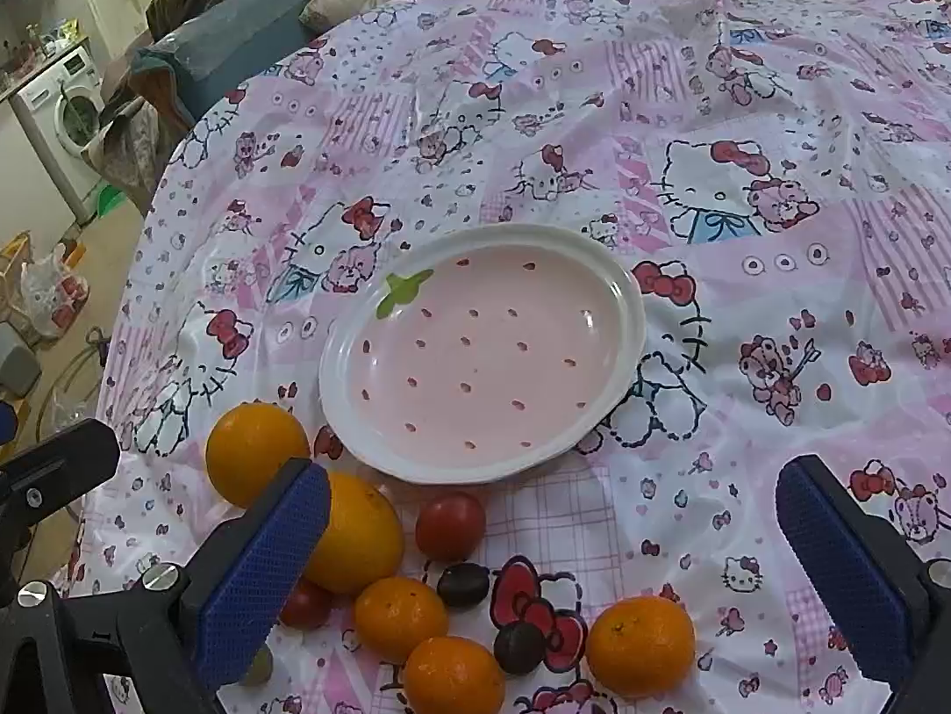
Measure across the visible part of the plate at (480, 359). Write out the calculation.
True size ≈ 19.8 cm
Edges: (329, 423), (636, 283)
Size in pixels = √((636 − 329)² + (423 − 283)²) = 337 px
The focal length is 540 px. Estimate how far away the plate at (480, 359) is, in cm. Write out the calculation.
Distance from the camera = focal length × true size / size in pixels = 540 × 19.8 / 337 = 31.7 cm
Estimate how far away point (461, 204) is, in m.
0.418
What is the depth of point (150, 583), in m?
0.060
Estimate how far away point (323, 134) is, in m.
0.535
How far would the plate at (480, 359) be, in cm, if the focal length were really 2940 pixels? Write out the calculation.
Distance from the camera = focal length × true size / size in pixels = 2940 × 19.8 / 337 = 172.7 cm
